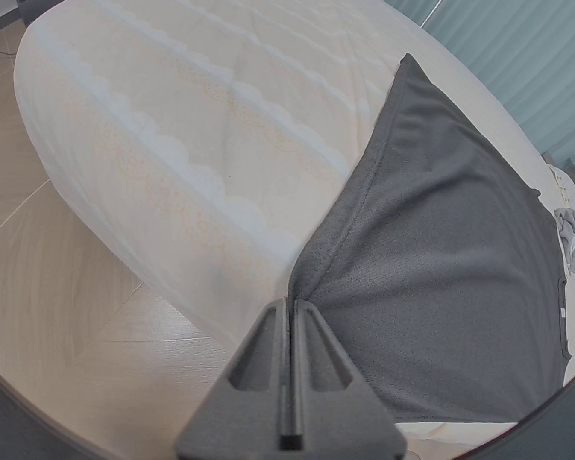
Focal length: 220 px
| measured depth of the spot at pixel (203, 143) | 12 cm |
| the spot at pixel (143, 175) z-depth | 11 cm |
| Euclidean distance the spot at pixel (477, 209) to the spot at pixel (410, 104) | 14 cm |
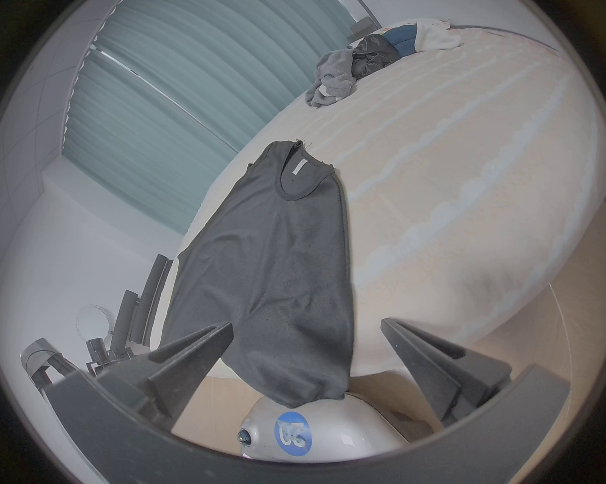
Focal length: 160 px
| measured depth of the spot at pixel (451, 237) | 8 cm |
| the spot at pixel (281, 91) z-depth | 112 cm |
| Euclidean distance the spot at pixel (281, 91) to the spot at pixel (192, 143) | 101 cm |
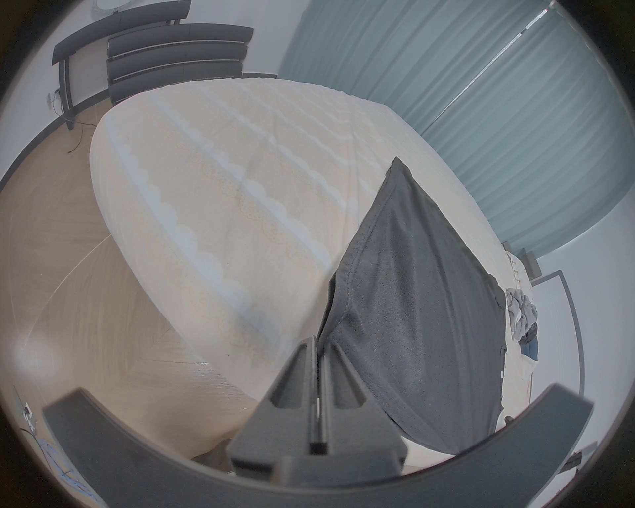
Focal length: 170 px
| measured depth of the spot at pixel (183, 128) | 14 cm |
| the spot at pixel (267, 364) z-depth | 10 cm |
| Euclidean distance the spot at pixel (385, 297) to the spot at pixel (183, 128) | 29 cm |
